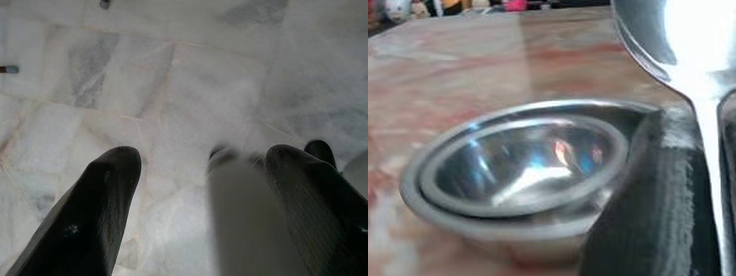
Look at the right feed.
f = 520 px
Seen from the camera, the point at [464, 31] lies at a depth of 36.3 inches.
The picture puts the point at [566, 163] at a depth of 12.3 inches.
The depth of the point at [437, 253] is 11.6 inches.
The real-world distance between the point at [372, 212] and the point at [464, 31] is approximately 24.3 inches.
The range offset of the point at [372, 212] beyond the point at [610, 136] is 1.9 inches.
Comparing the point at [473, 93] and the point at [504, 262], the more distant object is the point at [473, 93].
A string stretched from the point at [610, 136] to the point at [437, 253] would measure 4.6 inches.
